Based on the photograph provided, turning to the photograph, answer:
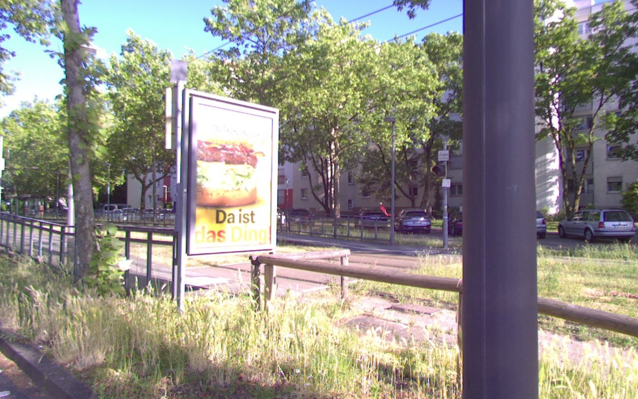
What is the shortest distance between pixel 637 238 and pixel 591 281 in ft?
51.0

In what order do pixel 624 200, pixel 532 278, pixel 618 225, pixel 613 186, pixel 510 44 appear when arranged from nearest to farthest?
pixel 510 44 < pixel 532 278 < pixel 618 225 < pixel 624 200 < pixel 613 186

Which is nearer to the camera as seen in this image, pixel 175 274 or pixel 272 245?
pixel 272 245

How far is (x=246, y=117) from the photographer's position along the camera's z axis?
5972mm

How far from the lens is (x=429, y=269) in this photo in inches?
359

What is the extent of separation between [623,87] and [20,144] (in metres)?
55.9

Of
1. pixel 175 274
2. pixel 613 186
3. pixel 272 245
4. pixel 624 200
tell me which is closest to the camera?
pixel 272 245

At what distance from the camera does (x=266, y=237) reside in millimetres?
6165

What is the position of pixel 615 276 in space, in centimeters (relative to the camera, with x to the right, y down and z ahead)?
(583, 148, 861)

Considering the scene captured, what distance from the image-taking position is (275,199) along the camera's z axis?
246 inches

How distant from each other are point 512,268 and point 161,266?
809cm

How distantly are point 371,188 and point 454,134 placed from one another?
1537cm

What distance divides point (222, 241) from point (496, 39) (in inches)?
174

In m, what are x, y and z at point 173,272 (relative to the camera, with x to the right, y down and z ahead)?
(-3.05, 1.50, 9.53)

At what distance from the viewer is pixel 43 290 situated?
745cm

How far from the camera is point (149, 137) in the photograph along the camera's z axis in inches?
1412

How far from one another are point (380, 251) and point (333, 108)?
17525 mm

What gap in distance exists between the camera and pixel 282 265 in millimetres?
10912

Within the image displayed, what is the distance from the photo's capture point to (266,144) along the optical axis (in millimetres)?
6200

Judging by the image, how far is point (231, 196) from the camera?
5.77 m

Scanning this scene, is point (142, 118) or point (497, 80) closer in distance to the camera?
point (497, 80)

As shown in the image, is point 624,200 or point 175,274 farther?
point 624,200

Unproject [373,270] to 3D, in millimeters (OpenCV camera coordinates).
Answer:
(1223, 1541, 9965)
